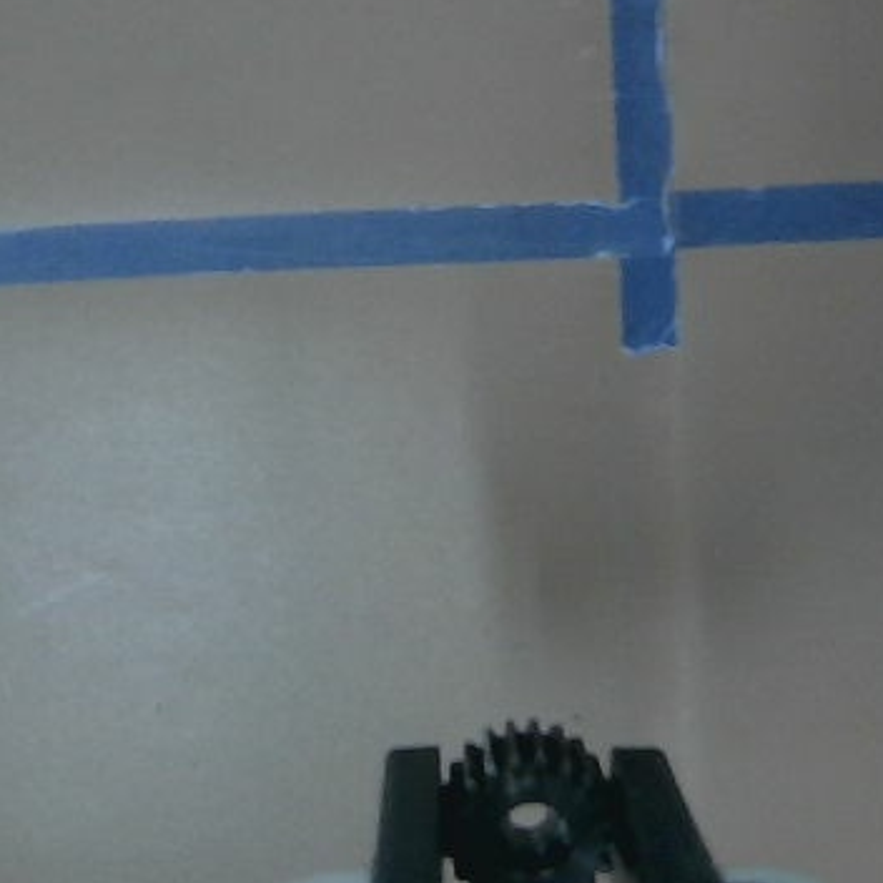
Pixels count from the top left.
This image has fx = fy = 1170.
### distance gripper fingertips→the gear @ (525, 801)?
Around 0.010 m.

